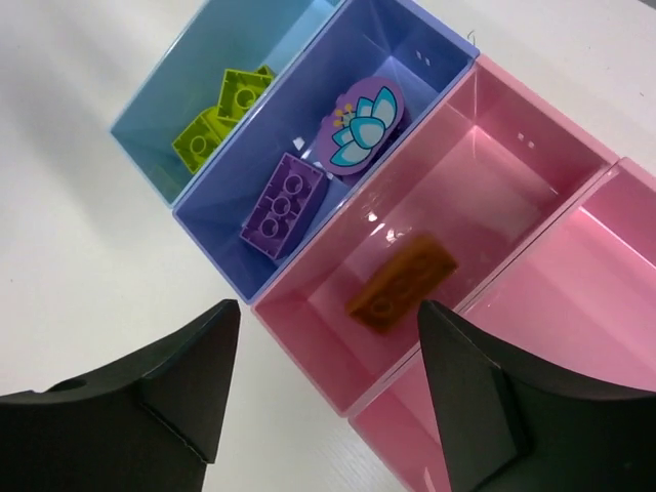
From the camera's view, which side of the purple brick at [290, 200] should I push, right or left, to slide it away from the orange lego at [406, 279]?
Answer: right
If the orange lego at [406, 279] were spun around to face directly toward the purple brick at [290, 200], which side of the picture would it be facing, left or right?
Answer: left
